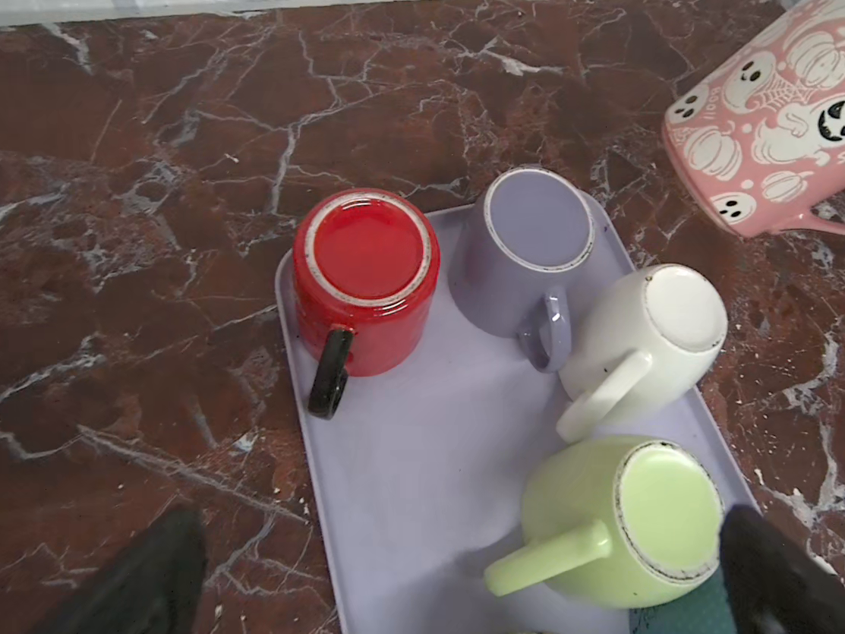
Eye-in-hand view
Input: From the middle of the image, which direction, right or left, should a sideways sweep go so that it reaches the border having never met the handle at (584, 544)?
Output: left
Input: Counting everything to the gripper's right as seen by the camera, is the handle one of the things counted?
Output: yes
